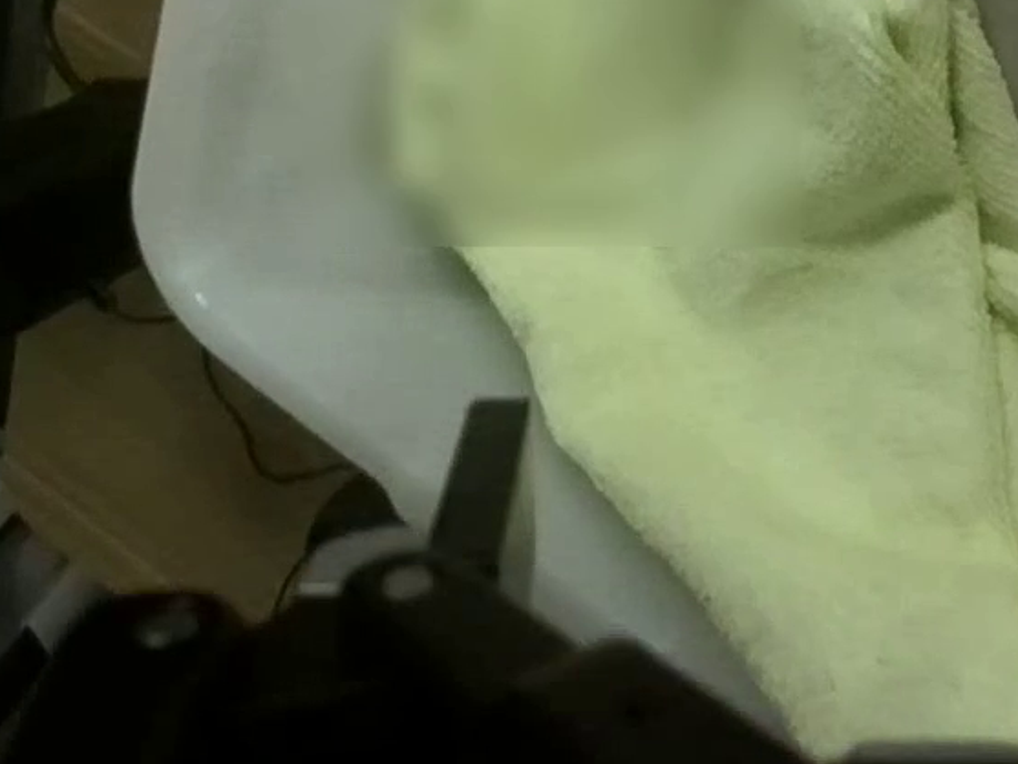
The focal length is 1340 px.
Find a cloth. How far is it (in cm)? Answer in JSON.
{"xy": [715, 154], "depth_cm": 33.4}
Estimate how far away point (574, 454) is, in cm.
33.2
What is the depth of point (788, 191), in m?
0.32
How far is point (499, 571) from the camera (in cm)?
12.7
